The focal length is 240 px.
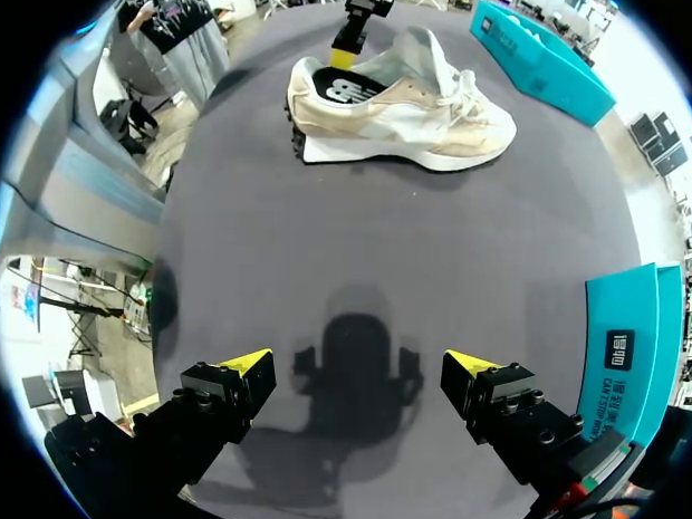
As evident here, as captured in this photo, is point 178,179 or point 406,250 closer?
point 406,250

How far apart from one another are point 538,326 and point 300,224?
1.034 ft

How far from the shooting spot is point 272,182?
0.27 meters

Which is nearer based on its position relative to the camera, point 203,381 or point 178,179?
point 203,381

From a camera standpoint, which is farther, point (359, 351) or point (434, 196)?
point (434, 196)

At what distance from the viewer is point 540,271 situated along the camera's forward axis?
8.81 inches

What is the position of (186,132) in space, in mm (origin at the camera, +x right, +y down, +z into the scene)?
(-1258, -1004, 1326)

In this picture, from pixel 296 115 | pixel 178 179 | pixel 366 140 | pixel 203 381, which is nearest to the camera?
pixel 203 381

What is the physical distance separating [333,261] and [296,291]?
1.96 inches

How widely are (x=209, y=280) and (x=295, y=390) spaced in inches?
6.34

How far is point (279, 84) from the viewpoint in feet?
1.05

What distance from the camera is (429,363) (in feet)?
0.70

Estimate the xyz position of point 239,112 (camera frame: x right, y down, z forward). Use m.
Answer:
(-0.182, -0.249, 0.309)

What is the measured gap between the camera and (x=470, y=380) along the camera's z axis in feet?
0.24

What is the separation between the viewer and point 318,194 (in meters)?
0.26

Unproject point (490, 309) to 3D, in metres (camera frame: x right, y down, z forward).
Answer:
(0.160, 0.055, 0.221)

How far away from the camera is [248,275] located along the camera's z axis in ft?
0.81

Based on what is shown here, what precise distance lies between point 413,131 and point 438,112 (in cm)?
3.5

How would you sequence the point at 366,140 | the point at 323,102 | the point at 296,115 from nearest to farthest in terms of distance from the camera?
1. the point at 323,102
2. the point at 296,115
3. the point at 366,140

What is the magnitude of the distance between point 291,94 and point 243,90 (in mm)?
241

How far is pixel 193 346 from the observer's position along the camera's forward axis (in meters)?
0.23

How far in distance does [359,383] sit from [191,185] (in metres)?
0.35

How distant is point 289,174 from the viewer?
10.67 inches
